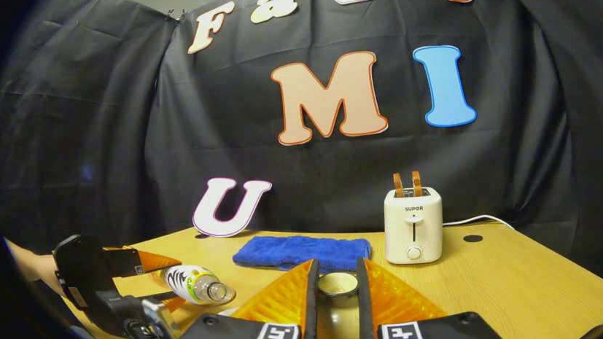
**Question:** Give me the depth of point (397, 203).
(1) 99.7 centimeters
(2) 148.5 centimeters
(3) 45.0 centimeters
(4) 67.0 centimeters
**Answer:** (3) 45.0 centimeters

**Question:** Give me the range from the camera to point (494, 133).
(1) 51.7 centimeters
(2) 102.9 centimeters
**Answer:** (1) 51.7 centimeters

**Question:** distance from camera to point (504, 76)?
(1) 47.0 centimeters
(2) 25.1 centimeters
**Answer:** (1) 47.0 centimeters

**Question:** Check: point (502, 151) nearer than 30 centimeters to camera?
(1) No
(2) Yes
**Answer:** (1) No

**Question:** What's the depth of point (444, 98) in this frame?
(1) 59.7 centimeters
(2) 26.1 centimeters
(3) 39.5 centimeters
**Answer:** (1) 59.7 centimeters

